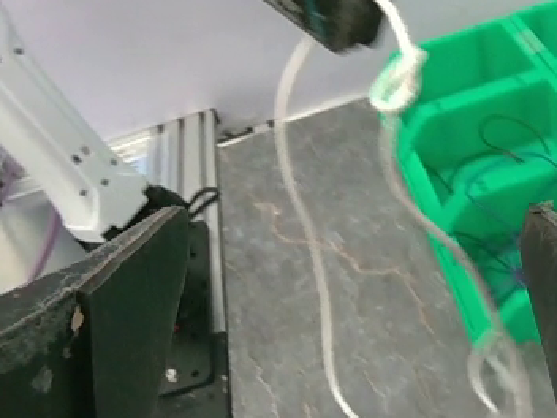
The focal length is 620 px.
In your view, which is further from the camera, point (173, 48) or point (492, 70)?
point (173, 48)

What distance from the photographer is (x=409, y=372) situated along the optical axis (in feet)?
1.709

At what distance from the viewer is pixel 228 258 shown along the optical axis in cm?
67.1

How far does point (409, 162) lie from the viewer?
0.626 meters

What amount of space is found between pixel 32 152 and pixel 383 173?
358 mm

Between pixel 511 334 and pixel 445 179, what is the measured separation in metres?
0.208

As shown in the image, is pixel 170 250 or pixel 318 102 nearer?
pixel 170 250

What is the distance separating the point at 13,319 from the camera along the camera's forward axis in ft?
0.296

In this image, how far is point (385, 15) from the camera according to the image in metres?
0.125

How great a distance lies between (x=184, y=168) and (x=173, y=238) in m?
0.660

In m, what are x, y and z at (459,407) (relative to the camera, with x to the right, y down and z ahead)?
(0.143, 0.156, 0.488)

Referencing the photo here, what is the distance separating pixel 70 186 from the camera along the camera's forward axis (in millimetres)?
502

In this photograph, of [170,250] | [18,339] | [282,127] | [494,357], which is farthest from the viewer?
[282,127]

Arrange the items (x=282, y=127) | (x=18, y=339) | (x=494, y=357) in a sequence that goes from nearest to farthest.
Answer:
(x=18, y=339) → (x=494, y=357) → (x=282, y=127)

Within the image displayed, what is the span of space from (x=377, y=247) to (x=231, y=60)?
344 mm

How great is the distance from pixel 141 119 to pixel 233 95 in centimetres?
12.9

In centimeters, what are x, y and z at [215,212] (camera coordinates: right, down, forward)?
(-6.9, 0.3, 72.3)

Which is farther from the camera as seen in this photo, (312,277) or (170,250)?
(312,277)

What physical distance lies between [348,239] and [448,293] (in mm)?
122

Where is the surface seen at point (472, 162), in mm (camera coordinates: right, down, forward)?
(208, -50, 644)

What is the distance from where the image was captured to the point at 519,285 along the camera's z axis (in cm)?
53.3

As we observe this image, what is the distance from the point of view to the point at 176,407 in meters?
0.572

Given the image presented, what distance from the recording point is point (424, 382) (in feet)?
1.678
